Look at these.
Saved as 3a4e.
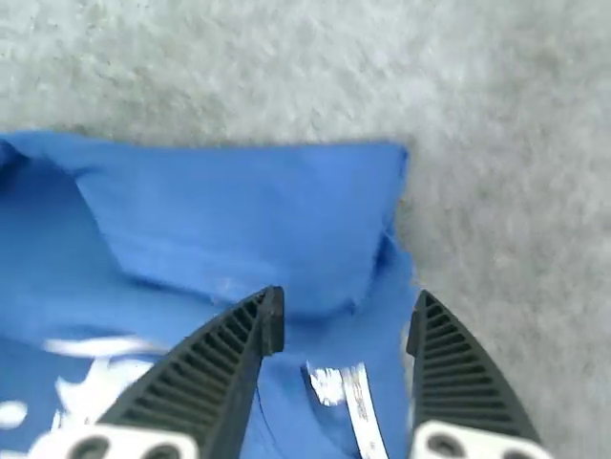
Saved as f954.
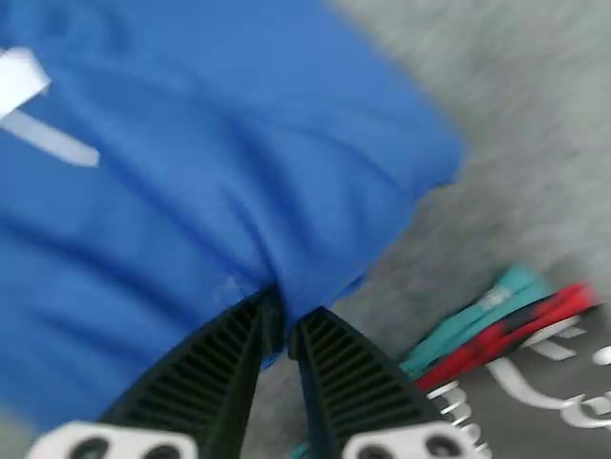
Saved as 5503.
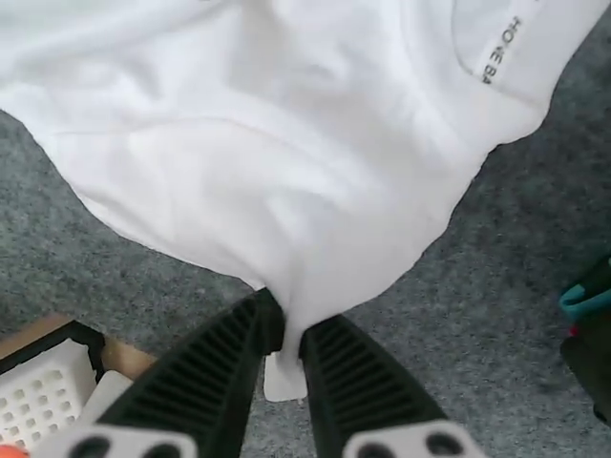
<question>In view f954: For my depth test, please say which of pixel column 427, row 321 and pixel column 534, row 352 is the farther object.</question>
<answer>Pixel column 427, row 321.</answer>
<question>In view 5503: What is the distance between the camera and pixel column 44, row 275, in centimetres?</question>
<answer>18.4 centimeters.</answer>
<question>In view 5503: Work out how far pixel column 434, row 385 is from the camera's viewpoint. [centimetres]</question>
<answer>20.8 centimeters.</answer>
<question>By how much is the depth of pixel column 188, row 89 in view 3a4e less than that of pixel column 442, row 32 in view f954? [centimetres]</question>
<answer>3.9 centimeters.</answer>
